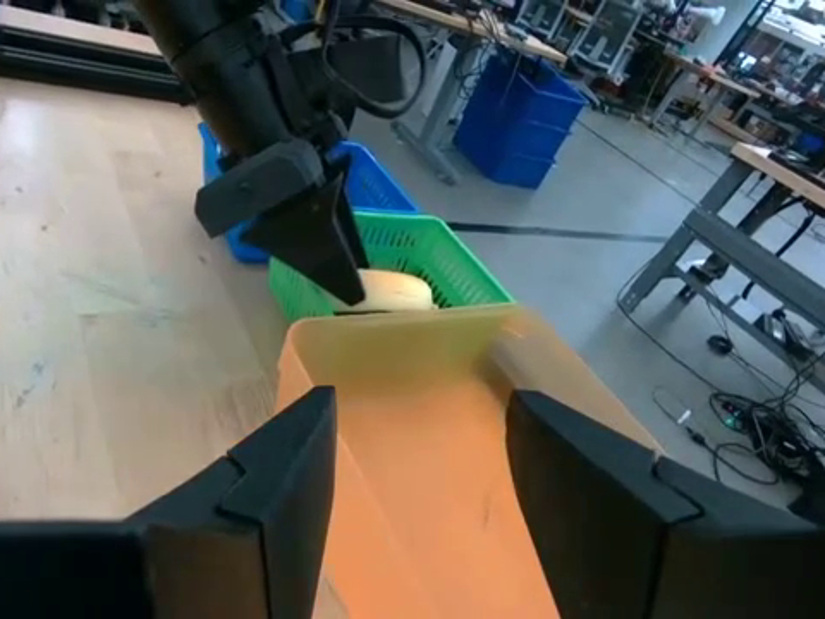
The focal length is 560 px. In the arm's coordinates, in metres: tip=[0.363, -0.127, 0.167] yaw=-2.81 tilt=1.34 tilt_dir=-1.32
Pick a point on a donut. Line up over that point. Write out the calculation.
Donut: at (389, 294)
Going straight down, the gripper lands: below the image
Gap right in the image ~ 0.034 m
Gap up in the image ~ 0.194 m
Image right, in the arm's axes = (cos(yaw), sin(yaw)) = (cos(-2.81), sin(-2.81)) = (-0.946, -0.326)
Image up, in the arm's axes = (-sin(yaw), cos(yaw)) = (0.326, -0.946)
Move = gap right * image right + gap up * image up = 0.034 * (-0.946, -0.326) + 0.194 * (0.326, -0.946) = (0.031, -0.195) m
Goal = tip + move = (0.363, -0.127) + (0.031, -0.195) = (0.394, -0.322) m
Length of the move = sqrt(0.031**2 + (-0.195)**2) = 0.197 m
Lined up to begin with (within 0.02 m)? 0.197 >= 0.02, so no
